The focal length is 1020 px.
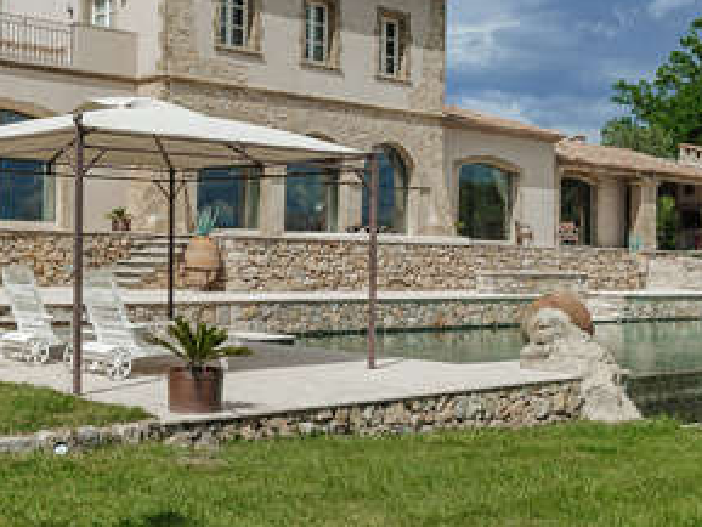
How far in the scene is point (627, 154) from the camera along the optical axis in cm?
3535

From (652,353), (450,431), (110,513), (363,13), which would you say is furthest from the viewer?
(363,13)

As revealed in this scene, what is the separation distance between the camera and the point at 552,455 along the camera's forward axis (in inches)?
291

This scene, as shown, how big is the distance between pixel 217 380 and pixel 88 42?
589 inches

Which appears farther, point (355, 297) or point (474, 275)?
point (474, 275)

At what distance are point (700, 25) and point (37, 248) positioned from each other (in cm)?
4087

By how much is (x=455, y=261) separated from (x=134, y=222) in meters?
7.18

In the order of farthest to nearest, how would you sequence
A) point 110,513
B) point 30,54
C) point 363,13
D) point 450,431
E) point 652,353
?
point 363,13 → point 30,54 → point 652,353 → point 450,431 → point 110,513

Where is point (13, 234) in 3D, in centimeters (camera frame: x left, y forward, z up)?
(576, 1740, 52)

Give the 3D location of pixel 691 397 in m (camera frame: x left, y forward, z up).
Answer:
(-3.76, 11.44, -1.45)

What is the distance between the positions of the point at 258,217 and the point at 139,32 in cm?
480

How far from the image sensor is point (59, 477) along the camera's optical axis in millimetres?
5921

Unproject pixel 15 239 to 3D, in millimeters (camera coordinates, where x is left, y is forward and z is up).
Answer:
(5726, 17439, 441)

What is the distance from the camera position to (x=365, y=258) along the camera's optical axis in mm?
20825

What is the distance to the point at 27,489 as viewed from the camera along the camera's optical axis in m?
5.62

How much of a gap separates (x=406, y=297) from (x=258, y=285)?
2.81m

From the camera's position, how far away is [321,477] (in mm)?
6301

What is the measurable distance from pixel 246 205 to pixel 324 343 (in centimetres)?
737

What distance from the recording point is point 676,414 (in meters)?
11.0

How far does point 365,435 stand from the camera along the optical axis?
8231 millimetres

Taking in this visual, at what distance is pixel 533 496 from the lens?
5943 millimetres

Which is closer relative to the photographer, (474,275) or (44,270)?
(44,270)

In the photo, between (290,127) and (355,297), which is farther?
(290,127)
